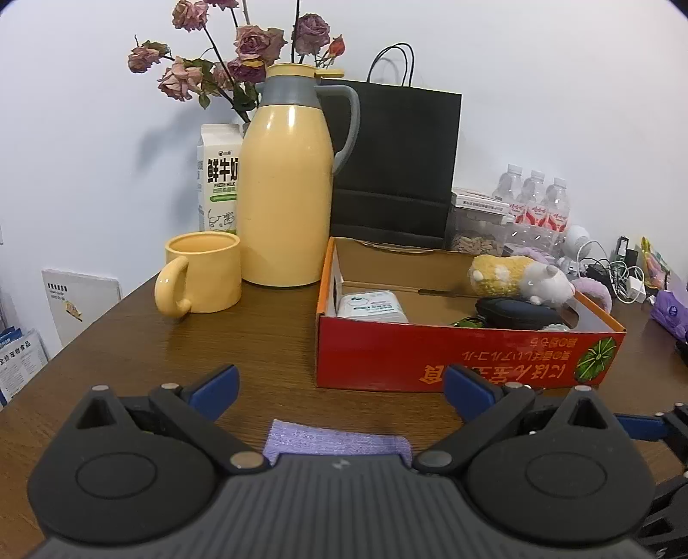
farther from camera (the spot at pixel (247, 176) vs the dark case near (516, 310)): The spot at pixel (247, 176)
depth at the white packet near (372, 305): 30.6 centimetres
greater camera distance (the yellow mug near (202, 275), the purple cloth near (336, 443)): The yellow mug
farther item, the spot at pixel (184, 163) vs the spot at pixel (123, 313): The spot at pixel (184, 163)
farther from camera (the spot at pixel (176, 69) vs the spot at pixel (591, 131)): The spot at pixel (591, 131)
